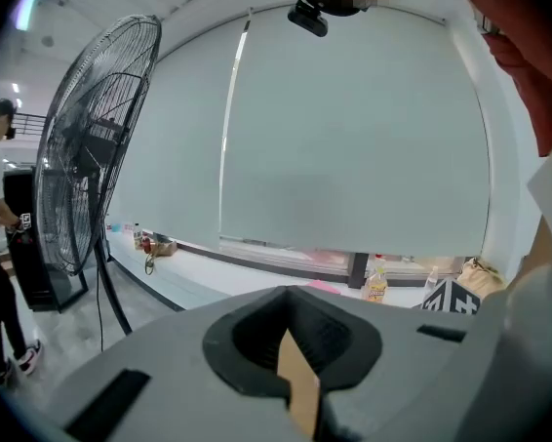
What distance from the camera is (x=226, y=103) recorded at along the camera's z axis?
2.531 ft

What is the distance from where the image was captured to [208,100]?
811mm

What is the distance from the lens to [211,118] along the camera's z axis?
82.1 centimetres

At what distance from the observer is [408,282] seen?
690 mm

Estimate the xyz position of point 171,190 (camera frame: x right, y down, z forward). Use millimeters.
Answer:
(-829, -230, 1014)

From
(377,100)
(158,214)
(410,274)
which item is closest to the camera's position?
(377,100)

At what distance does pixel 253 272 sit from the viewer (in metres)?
0.910

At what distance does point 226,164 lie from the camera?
2.717 feet

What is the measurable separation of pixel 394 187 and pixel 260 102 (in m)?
0.861

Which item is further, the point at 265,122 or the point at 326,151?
the point at 265,122

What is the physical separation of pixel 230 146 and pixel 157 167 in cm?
80.2

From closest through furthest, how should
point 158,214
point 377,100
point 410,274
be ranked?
point 377,100, point 410,274, point 158,214

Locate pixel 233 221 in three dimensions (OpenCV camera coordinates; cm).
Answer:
(-25.4, 0.7, 86.4)

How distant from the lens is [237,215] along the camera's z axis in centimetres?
84.9

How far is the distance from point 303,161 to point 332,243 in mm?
438

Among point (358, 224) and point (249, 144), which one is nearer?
point (358, 224)

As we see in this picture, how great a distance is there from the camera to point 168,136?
96.8 centimetres

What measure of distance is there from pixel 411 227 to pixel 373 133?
0.513 meters

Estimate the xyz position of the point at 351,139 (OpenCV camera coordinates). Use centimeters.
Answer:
(36.7, -39.9, 60.4)

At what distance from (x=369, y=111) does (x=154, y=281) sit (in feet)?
5.849

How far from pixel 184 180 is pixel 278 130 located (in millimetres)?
742

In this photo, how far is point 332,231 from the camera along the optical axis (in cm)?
70.0

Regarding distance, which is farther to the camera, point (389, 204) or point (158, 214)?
point (158, 214)
